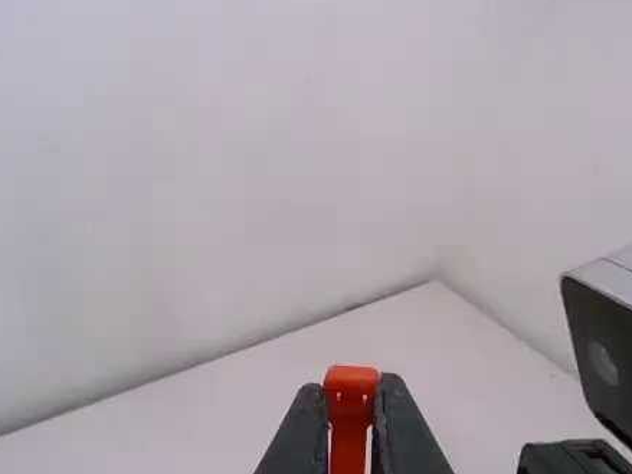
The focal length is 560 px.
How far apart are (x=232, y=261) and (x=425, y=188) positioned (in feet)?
1.136

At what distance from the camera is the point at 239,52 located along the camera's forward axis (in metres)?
0.486

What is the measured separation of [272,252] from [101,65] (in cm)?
31.2

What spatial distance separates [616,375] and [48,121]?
15.88 inches

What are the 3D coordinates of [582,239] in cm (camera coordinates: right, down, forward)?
(41.3, 0.5, 84.8)

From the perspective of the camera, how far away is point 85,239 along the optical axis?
0.484 meters

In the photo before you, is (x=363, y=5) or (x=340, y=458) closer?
(x=340, y=458)

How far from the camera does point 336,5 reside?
0.530 m

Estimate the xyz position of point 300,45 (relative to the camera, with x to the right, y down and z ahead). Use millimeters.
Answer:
(-15, -183, 528)

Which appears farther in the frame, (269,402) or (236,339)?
(236,339)

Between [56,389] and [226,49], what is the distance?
0.353 metres

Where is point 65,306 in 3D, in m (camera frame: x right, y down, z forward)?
(-0.219, 0.060, 0.508)

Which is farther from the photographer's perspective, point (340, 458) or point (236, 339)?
point (236, 339)

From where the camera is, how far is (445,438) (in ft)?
2.223

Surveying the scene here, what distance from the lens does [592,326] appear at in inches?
4.87

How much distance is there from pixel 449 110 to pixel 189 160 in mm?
412

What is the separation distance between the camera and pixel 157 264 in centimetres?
55.4

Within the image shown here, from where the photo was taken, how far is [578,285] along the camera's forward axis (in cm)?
12.5

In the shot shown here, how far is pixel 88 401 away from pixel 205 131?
0.982 feet

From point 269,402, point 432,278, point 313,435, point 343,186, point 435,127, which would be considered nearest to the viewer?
point 313,435

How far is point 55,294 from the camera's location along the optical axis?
0.494 m

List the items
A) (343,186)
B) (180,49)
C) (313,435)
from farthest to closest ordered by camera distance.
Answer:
(343,186), (180,49), (313,435)

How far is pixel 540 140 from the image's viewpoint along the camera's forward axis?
86.3 centimetres
